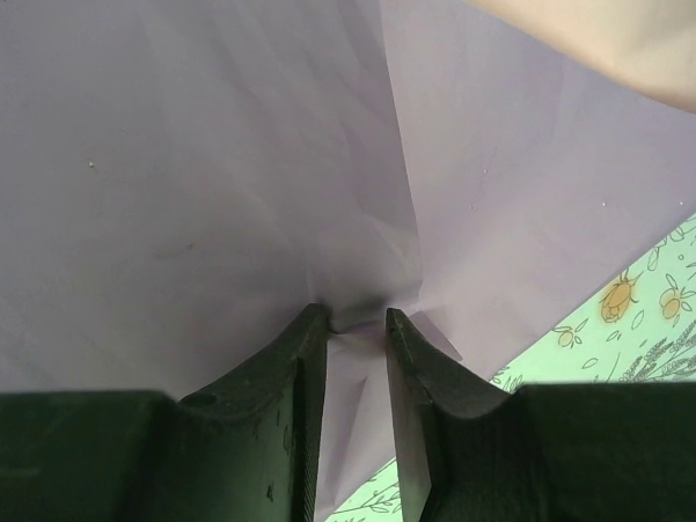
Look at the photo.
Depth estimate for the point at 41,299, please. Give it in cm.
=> 12.2 centimeters
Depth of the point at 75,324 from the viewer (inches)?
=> 5.0 inches
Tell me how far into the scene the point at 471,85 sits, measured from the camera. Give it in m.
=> 0.143 meters
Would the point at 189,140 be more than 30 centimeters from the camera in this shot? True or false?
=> false
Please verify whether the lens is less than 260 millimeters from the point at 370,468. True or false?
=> true
